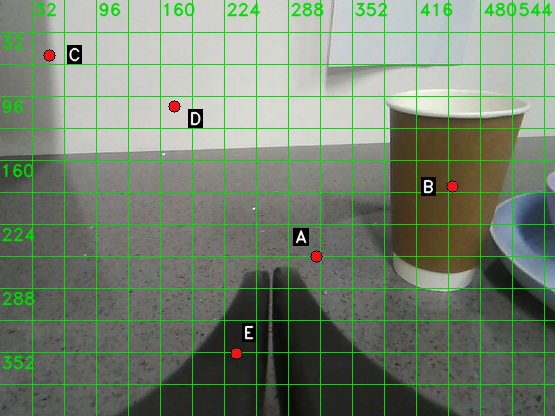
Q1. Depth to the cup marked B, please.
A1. Somewhere near 10.6 in.

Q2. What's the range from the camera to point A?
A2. Maybe 13.3 in.

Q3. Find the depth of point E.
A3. Somewhere near 3.0 in.

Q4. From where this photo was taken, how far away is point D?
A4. About 24.2 in from the camera.

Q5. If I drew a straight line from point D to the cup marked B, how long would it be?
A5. Close to 17.4 in.

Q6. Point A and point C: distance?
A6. It comes to 18.8 in.

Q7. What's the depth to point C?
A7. The depth is 22.9 in.

